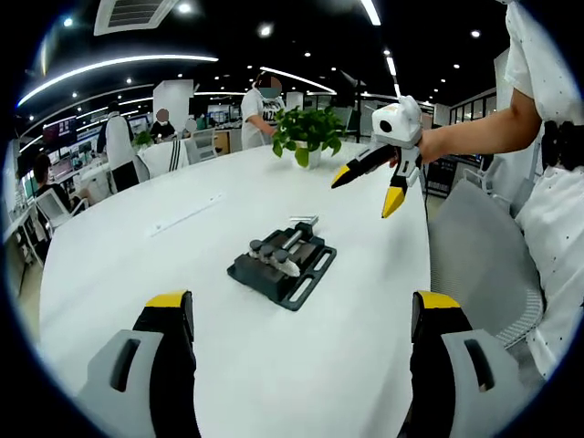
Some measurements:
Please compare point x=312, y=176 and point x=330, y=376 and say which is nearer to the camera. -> point x=330, y=376
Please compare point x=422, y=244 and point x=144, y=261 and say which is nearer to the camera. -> point x=144, y=261
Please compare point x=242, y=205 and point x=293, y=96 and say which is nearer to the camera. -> point x=242, y=205
